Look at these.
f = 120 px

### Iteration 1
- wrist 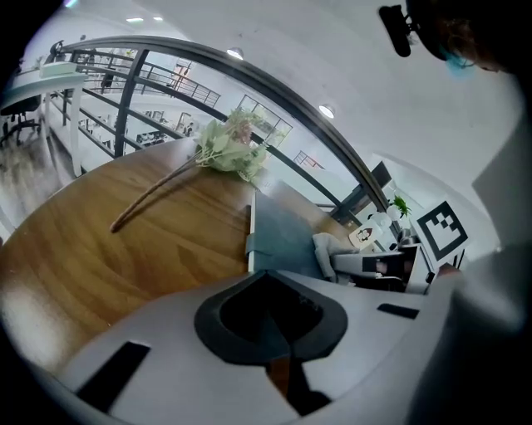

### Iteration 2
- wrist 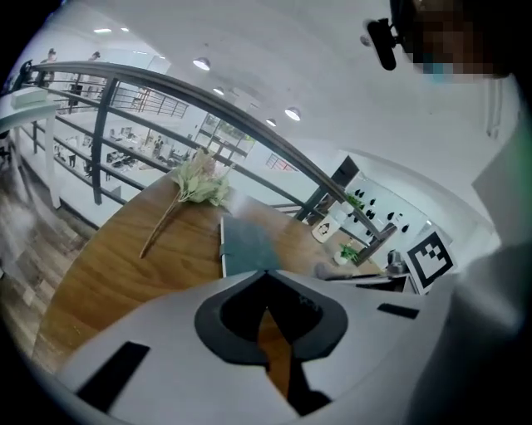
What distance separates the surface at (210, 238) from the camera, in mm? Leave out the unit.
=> 243
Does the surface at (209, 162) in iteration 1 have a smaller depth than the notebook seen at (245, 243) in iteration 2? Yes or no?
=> yes
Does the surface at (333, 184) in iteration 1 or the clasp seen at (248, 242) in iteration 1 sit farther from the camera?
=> surface at (333, 184) in iteration 1
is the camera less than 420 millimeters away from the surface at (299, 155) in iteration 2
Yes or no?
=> no
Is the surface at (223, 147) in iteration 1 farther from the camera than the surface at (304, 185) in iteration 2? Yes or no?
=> no
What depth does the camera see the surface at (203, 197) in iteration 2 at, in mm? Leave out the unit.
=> 282
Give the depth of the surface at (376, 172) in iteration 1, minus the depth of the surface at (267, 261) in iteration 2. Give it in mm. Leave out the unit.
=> 2670
